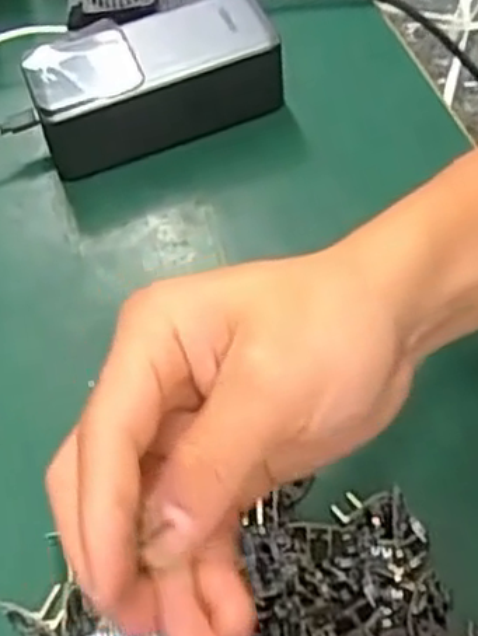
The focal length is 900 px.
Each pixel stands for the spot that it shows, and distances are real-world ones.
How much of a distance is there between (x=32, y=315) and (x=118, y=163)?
0.096m

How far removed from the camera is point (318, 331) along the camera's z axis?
268 millimetres

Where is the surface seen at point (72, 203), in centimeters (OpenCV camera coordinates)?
(-8.7, -5.9, 46.1)

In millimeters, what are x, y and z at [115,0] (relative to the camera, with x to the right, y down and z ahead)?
(-68, -176, 477)

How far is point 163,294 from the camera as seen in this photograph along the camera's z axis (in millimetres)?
270

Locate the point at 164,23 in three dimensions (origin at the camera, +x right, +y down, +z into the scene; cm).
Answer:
(-3.8, -15.4, 45.2)

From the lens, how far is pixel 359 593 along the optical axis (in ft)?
1.155

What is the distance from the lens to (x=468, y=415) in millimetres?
395

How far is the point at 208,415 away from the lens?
26.0 cm

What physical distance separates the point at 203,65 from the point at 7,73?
0.457 ft

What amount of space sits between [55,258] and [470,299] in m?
0.207

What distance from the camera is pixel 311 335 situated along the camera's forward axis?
266 millimetres

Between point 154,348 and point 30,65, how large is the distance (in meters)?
0.231

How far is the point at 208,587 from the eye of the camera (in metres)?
0.262

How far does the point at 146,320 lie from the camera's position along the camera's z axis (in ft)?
0.868

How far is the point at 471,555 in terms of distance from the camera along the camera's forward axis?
368mm

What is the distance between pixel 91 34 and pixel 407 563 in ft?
0.932
